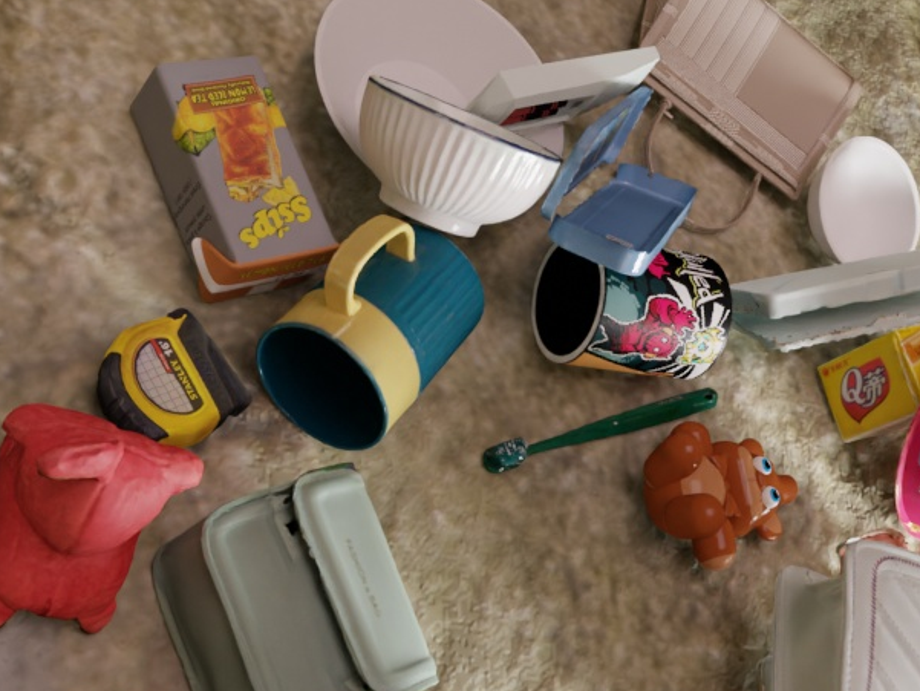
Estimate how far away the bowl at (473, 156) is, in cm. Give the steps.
Opposite edges: (360, 105), (547, 190)
Physical size ~ 11.6 cm
Size in pixels = sqrt((547 - 360)**2 + (190 - 105)**2) = 205 px
Focal length ~ 1400 px
Distance = focal length * physical size / size in pixels = 1400 * 11.6 / 205 = 79.2 cm
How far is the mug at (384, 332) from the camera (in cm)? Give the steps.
Opposite edges: (449, 237), (292, 423)
Physical size ~ 13.1 cm
Size in pixels = sqrt((449 - 292)**2 + (423 - 237)**2) = 243 px
Distance = focal length * physical size / size in pixels = 1400 * 13.1 / 243 = 75.5 cm
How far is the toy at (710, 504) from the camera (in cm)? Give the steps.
Opposite edges: (666, 436), (778, 538)
Physical size ~ 9.5 cm
Size in pixels = sqrt((778 - 666)**2 + (538 - 436)**2) = 151 px
Distance = focal length * physical size / size in pixels = 1400 * 9.5 / 151 = 88.1 cm
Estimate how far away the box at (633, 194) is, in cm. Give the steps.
Opposite edges: (651, 89), (550, 239)
Physical size ~ 11.4 cm
Size in pixels = sqrt((651 - 550)**2 + (239 - 89)**2) = 181 px
Distance = focal length * physical size / size in pixels = 1400 * 11.4 / 181 = 88.2 cm
